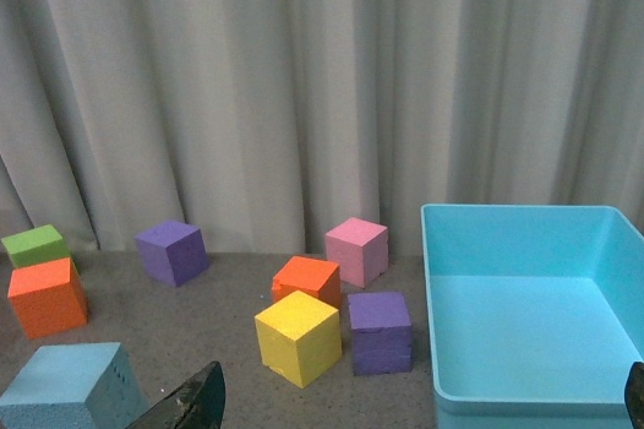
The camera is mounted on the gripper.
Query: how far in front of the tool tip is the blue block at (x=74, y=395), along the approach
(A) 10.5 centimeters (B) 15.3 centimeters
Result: (B) 15.3 centimeters
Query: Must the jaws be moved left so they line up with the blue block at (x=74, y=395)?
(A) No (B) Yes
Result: (B) Yes
